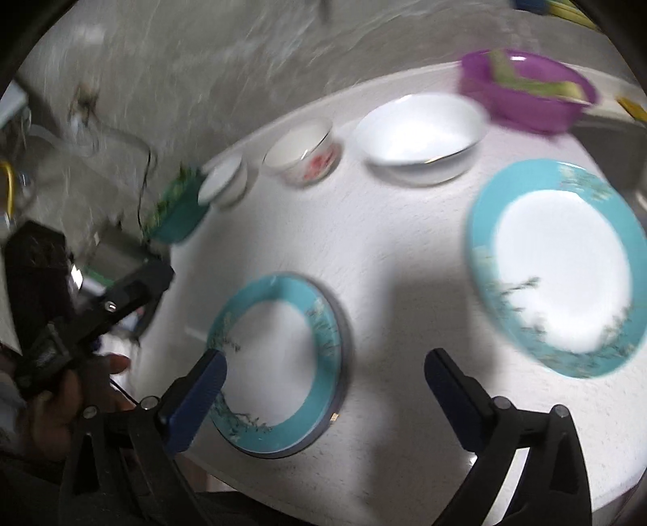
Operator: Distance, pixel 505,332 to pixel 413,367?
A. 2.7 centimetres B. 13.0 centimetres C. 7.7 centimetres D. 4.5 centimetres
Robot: C. 7.7 centimetres
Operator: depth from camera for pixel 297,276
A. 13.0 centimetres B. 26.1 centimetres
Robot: B. 26.1 centimetres
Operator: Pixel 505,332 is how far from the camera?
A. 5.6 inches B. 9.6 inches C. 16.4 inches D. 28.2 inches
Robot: A. 5.6 inches
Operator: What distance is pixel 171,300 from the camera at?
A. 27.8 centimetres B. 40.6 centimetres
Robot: B. 40.6 centimetres
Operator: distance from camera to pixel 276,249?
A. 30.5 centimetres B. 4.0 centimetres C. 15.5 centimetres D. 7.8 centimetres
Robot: A. 30.5 centimetres
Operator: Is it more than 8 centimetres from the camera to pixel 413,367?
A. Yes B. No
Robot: A. Yes
